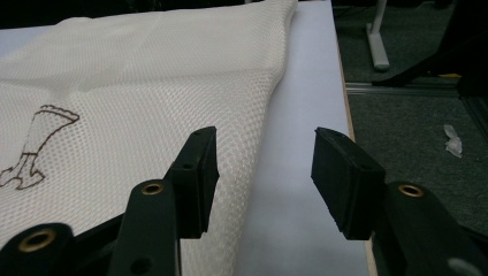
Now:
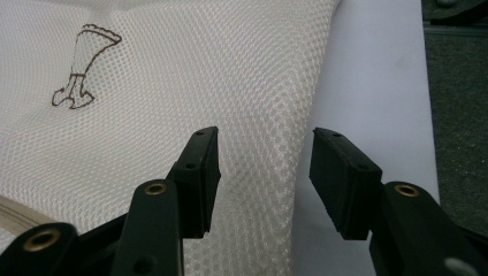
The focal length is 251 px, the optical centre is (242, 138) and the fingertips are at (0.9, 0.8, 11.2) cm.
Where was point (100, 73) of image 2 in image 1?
[54, 151]
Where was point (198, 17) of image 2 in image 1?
[155, 97]
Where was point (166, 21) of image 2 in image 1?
[125, 100]
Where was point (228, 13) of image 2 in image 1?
[182, 93]
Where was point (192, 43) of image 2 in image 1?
[149, 119]
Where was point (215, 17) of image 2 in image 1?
[171, 97]
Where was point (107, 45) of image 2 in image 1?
[64, 124]
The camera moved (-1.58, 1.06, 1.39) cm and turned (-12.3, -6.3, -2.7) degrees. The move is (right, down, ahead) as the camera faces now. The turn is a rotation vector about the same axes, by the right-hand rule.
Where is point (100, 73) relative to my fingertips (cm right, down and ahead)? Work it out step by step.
Same point in image 1: (54, 151)
Lens distortion: small
With the camera's turn undone = (54, 151) rotated by (12.3, 6.3, 2.7) degrees = (92, 90)
Disparity in y = 90 - 73 = 17 px
Pixels from centre = 90 - 138 = -48 px
Depth = (focal length * move down - pixels from centre * move ahead) / disparity = (251 * 1.06 - (-48) * 1.39) / 17 = (266.06 - (-66.72)) / 17 = 332.78 / 17 = 19.6 cm
Right of the camera ~ -11.2 cm
Down from the camera ~ -5.2 cm
From the fingertips = (right, down, depth) - fingertips = (-11.2, -5.2, 19.6) - (0.9, 0.8, 11.2) = (-12.1, -6.0, 8.4) cm
Between the fingers? no
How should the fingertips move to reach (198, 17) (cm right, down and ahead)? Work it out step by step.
Same point in image 1: (155, 97)
Lens distortion: small
With the camera's turn undone = (155, 97) rotated by (12.3, 6.3, 2.7) degrees = (184, 37)
Disparity in y = 37 - 17 = 20 px
Pixels from centre = 37 - 138 = -101 px
Depth = (focal length * move down - pixels from centre * move ahead) / disparity = (251 * 1.06 - (-101) * 1.39) / 20 = (266.06 - (-140.39)) / 20 = 406.45 / 20 = 20.3 cm
Right of the camera = (x - centre x) * depth / focal length = (198 - 242) * 20.3 / 251 = -3.6 cm
Down from the camera = (y - centre y) * depth / focal length = (17 - 138) * 20.3 / 251 = -9.8 cm
From the fingertips = (right, down, depth) - fingertips = (-3.6, -9.8, 20.3) - (0.9, 0.8, 11.2) = (-4.5, -10.6, 9.1) cm
Between the fingers? no
